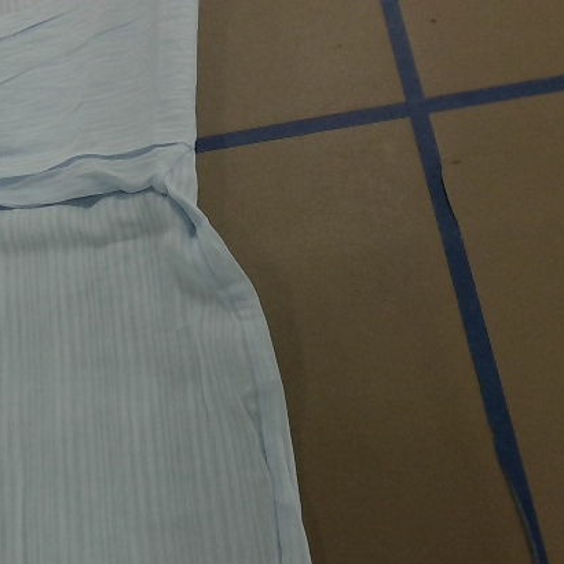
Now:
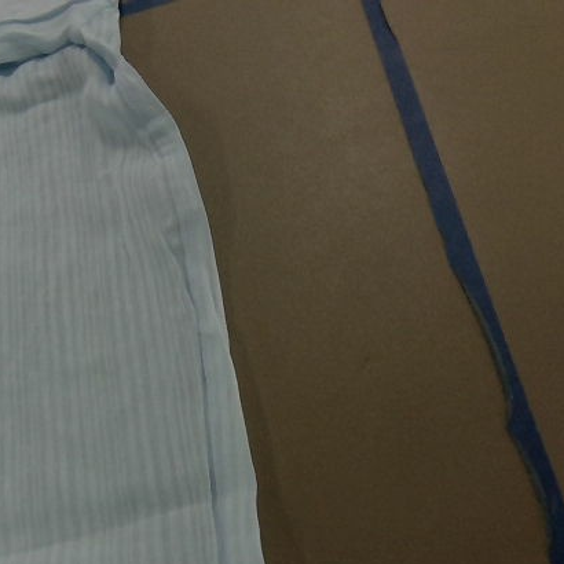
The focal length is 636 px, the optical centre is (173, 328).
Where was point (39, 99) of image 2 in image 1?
[119, 238]
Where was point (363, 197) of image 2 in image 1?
[423, 381]
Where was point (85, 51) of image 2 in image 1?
[168, 201]
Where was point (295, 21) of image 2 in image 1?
[363, 186]
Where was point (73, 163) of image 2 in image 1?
[154, 310]
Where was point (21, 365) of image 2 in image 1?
[110, 513]
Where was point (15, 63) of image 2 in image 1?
[96, 197]
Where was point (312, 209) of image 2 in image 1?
[377, 388]
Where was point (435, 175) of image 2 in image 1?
[487, 367]
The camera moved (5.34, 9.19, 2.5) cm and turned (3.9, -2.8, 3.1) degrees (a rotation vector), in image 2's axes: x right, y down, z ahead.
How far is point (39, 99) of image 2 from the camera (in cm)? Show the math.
Match in image 1: (119, 238)
Lens distortion: small
Corrected for the turn = (119, 238) rotated by (-3.9, 2.8, -3.1) degrees = (147, 284)
Disparity in y = 284 − 99 = 185 px
Pixels from centre = 284 − 328 = -44 px
Depth = (focal length × move down − pixels from centre × move ahead) / disparity = (636 × 9.19 − (-44) × 2.5) / 185 = (5844.84 − (-110)) / 185 = 5954.84 / 185 = 32.2 cm
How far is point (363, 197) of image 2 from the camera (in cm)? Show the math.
Match in image 1: (423, 381)
Lens distortion: small
Corrected for the turn = (423, 381) rotated by (-3.9, 2.8, -3.1) degrees = (465, 412)
Disparity in y = 412 − 197 = 215 px
Pixels from centre = 412 − 328 = 84 px
Depth = (focal length × move down − pixels from centre × move ahead) / disparity = (636 × 9.19 − 84 × 2.5) / 215 = (5844.84 − 210) / 215 = 5634.84 / 215 = 26.2 cm
